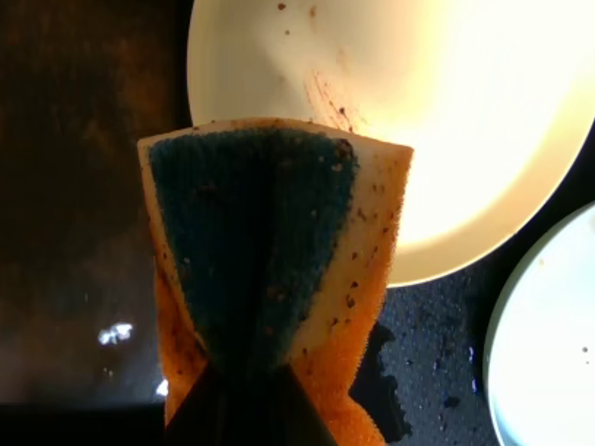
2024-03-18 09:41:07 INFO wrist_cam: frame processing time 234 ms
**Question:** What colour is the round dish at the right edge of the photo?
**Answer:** The dish at the right edge is white.

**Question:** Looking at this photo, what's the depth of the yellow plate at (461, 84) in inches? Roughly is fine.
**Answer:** 9 in

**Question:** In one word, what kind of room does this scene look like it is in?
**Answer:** Kitchen

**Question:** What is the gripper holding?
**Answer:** a two-coloured sponge or cloth

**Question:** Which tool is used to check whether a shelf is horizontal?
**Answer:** a spirit level

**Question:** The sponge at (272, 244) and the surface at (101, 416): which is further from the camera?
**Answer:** the surface at (101, 416)

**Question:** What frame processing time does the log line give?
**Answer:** 234 ms

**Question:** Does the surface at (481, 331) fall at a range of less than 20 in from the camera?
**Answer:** yes

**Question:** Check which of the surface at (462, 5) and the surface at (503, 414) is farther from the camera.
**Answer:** the surface at (503, 414)

